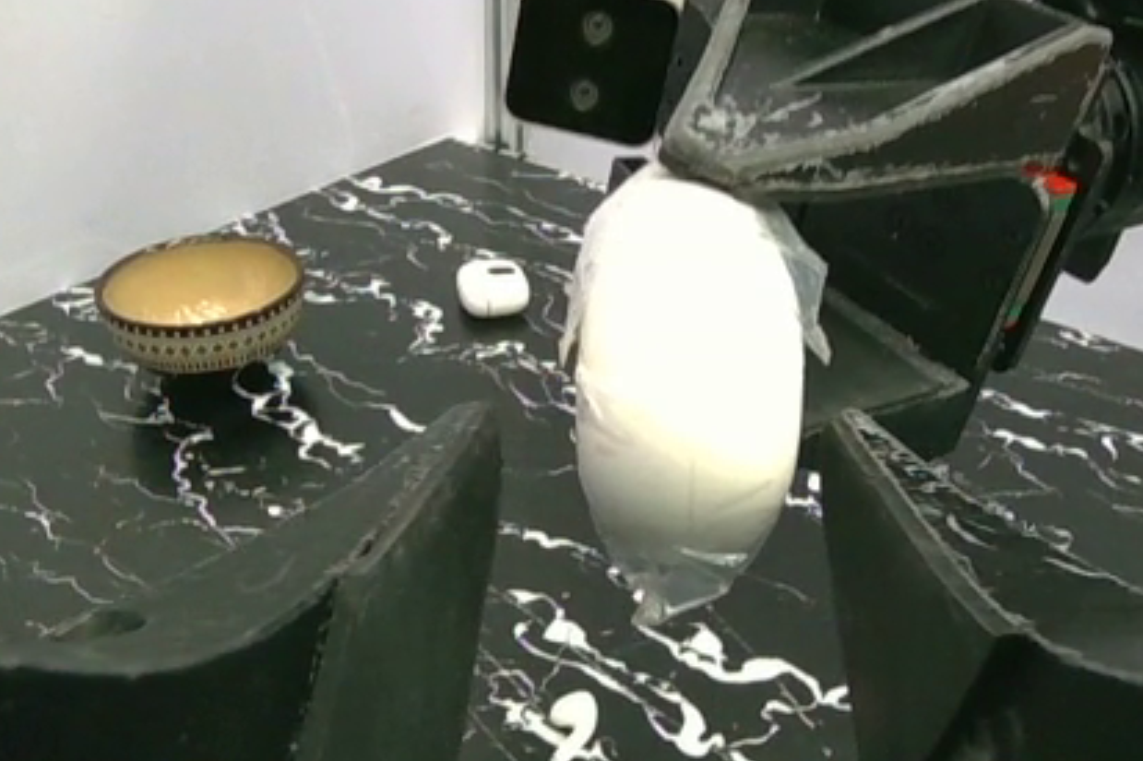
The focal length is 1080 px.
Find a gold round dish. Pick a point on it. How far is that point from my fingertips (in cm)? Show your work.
Where the fingertips would meet: pixel (657, 438), depth ≈ 14.9 cm
Gold round dish: pixel (208, 303), depth ≈ 62.5 cm
Ahead = object depth - fingertip depth = 62.5 - 14.9 = 47.6 cm
Right of the fingertips ≈ -26.6 cm
Down from the fingertips ≈ -1.6 cm
Straight-line distance = √(ahead² + right² + down²) = √(47.6² + (-26.6)² + (-1.6)²) = 54.6 cm
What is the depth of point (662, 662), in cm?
46.5
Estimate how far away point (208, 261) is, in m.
0.646
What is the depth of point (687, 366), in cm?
11.2
